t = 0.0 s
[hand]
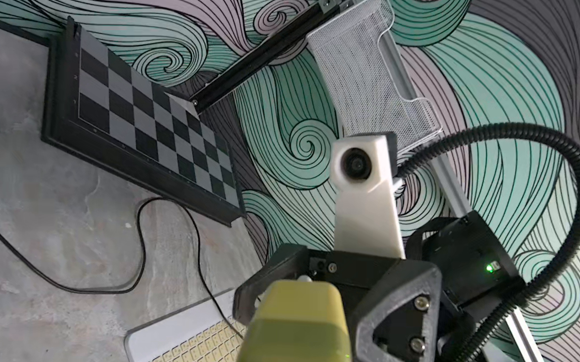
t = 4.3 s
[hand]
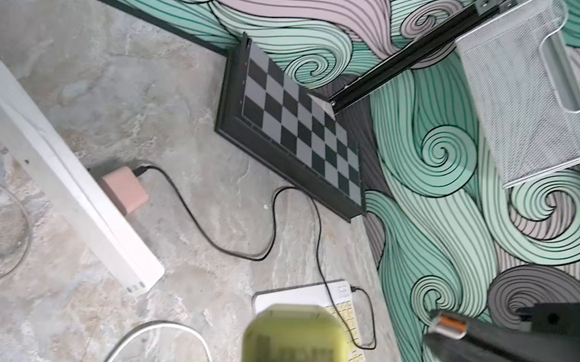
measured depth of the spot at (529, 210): 64 centimeters
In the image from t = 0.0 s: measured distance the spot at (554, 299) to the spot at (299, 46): 69 centimeters
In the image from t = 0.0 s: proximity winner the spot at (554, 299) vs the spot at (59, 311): The spot at (59, 311)
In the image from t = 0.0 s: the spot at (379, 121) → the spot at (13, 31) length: 55 centimeters
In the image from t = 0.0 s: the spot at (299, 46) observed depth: 77 centimeters
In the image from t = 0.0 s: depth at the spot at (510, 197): 64 centimeters
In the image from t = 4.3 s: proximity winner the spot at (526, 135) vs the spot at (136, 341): The spot at (136, 341)
